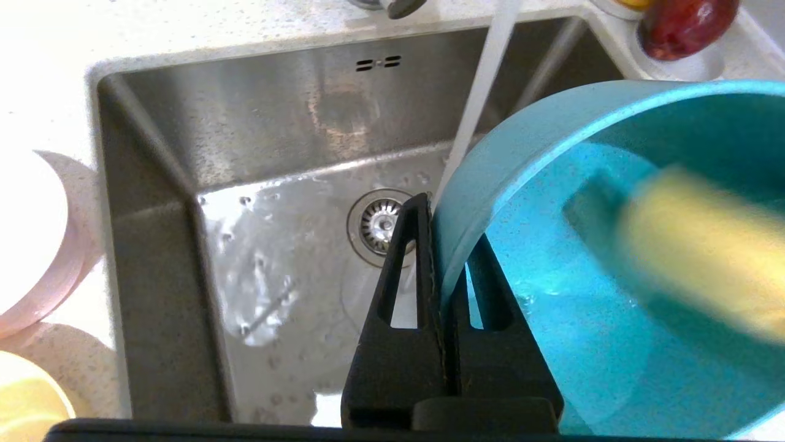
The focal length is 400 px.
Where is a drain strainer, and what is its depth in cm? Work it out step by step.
Pixel: (375, 210)
Edges: (359, 255), (386, 189)
Size in pixels = √((386 − 359)² + (255 − 189)²) = 71 px
True size ≈ 9.8 cm
Depth = focal length × true size ÷ size in pixels = 400 × 9.8 ÷ 71 = 55.2 cm
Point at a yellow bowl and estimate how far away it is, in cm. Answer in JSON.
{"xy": [37, 407], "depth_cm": 22.3}
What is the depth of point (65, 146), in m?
0.30
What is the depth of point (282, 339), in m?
0.46
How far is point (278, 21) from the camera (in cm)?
38.5
